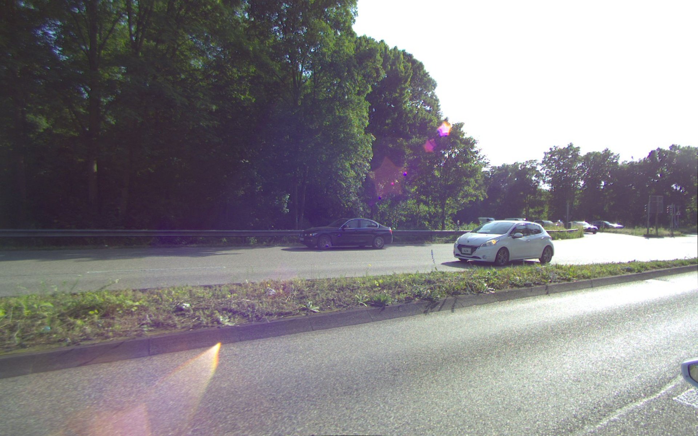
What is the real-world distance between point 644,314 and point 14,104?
24502 millimetres

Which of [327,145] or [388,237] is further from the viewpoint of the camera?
[327,145]

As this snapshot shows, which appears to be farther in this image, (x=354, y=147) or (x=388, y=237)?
(x=354, y=147)

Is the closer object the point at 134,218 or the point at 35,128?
the point at 35,128

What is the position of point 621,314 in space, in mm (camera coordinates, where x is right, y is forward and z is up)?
(4435, 5892, -1482)

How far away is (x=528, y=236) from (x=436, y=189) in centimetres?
1564

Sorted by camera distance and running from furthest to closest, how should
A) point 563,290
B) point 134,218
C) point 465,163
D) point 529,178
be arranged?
point 529,178 > point 465,163 > point 134,218 > point 563,290

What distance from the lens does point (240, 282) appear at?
19.7ft

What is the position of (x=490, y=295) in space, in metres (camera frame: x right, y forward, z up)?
(2.75, 7.07, -1.41)

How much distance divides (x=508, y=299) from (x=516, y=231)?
225 inches

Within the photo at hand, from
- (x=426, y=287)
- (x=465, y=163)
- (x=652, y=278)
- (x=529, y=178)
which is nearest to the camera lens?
(x=426, y=287)

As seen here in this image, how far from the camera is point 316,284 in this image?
6.34m

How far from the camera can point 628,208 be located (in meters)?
67.8

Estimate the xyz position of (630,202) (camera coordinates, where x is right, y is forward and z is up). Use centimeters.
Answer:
(5125, 6575, 320)

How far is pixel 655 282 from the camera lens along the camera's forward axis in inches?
359

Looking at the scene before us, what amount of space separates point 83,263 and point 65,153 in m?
41.0

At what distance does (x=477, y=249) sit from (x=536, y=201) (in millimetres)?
71238

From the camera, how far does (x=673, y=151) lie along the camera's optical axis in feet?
203

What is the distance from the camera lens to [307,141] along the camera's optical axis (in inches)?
781

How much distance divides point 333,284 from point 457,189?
2232 cm

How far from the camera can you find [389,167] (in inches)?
1404

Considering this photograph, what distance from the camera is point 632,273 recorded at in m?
10.3

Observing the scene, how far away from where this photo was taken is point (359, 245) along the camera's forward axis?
56.2 feet
